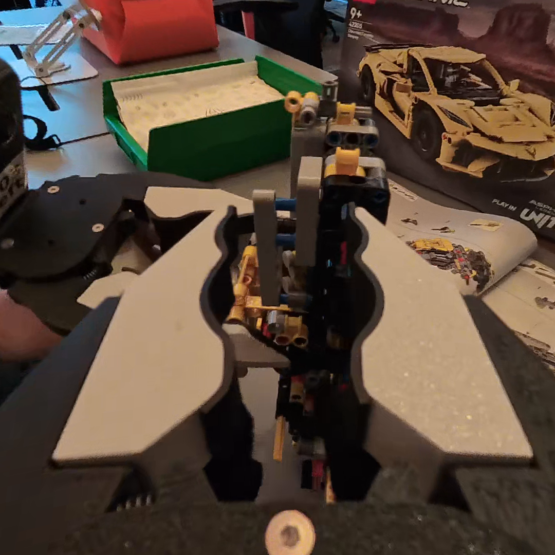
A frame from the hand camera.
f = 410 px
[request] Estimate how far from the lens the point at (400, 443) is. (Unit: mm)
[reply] 68
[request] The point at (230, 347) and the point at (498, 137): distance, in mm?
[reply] 524
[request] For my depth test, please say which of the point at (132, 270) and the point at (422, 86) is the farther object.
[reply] point at (422, 86)
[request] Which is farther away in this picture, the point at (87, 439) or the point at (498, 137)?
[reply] point at (498, 137)
